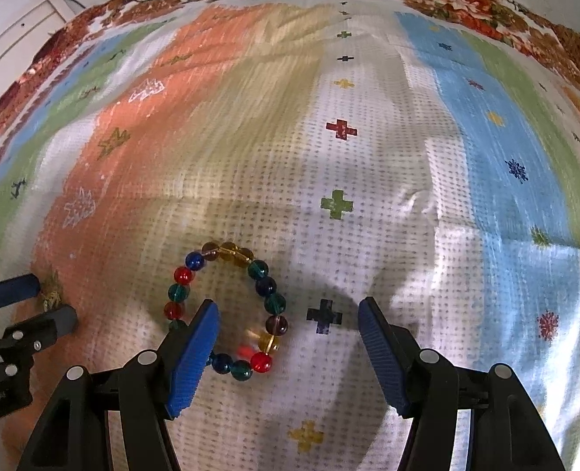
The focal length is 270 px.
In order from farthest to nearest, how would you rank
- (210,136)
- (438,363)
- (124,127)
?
1. (124,127)
2. (210,136)
3. (438,363)

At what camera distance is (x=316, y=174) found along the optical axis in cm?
14.6

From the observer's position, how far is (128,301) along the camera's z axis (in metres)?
0.124

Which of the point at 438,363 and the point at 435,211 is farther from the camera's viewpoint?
the point at 435,211

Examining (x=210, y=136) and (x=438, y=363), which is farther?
(x=210, y=136)

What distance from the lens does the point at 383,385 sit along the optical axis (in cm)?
7.9

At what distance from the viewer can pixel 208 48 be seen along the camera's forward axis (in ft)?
0.809

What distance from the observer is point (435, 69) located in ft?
0.664

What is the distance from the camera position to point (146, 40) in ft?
0.938

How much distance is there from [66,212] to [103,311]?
0.101 m

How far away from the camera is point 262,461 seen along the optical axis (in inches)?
3.47

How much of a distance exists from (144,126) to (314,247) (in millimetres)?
179

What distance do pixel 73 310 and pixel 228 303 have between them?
103 millimetres

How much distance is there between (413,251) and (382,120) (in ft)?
0.315

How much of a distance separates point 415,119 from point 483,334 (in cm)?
14.5

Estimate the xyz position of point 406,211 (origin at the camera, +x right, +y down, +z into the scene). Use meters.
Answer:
(0.061, -0.013, 0.132)

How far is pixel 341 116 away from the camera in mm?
168

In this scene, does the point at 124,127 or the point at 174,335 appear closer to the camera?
the point at 174,335

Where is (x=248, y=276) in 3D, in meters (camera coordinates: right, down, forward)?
(-0.020, 0.020, 0.127)

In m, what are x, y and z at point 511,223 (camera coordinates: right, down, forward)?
(0.139, -0.008, 0.126)

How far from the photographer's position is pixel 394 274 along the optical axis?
121 mm

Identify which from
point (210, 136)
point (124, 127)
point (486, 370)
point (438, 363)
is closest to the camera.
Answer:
point (438, 363)

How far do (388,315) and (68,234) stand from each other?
0.707 ft
